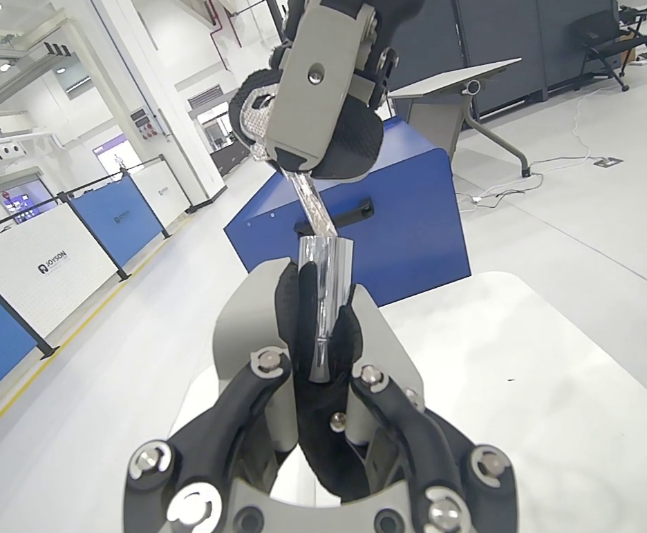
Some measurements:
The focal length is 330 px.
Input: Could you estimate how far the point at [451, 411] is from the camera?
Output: 36.3 cm
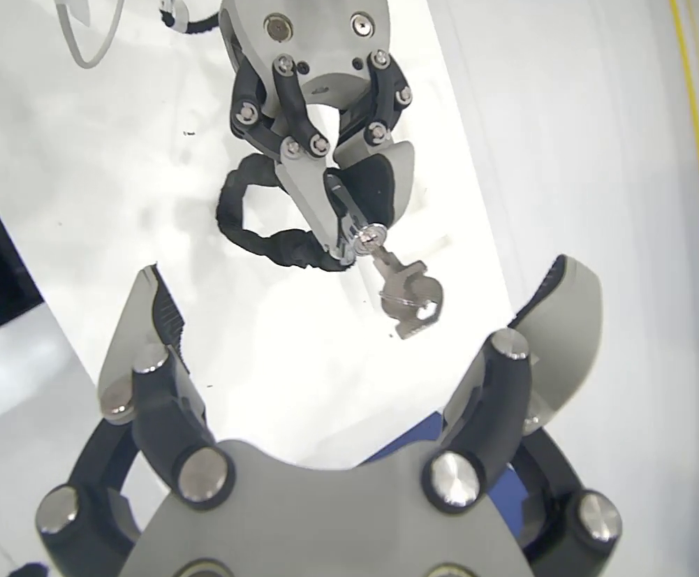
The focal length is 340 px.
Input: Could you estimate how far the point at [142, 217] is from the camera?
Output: 35.8 cm
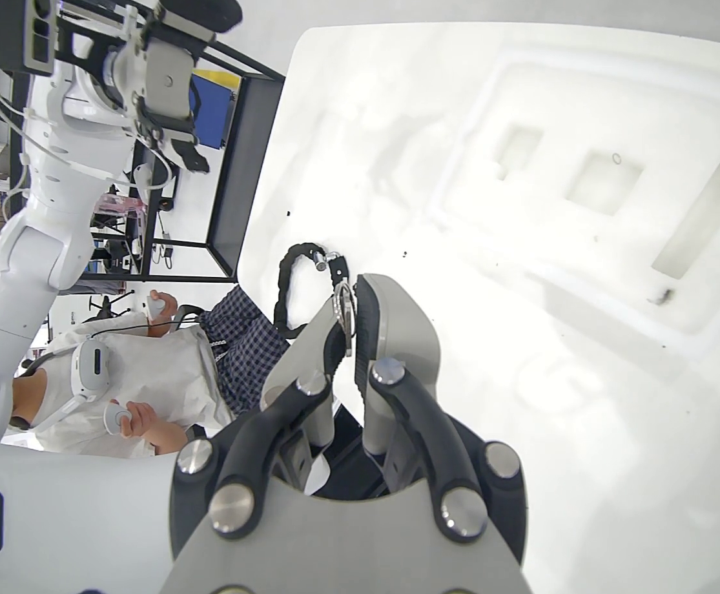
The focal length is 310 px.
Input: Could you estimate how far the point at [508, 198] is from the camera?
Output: 32.7 cm
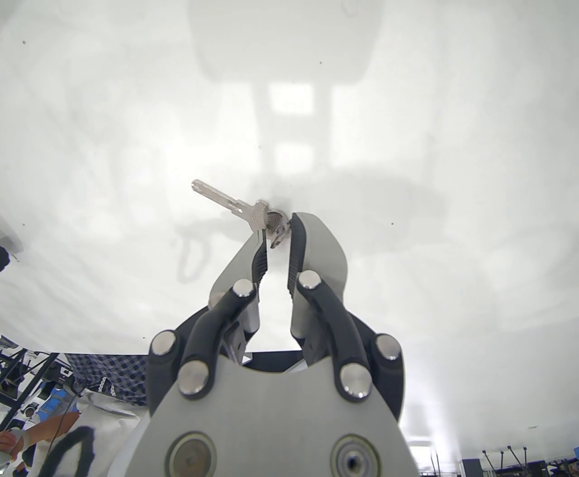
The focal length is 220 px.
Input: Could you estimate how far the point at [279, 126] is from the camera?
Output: 9.2 cm
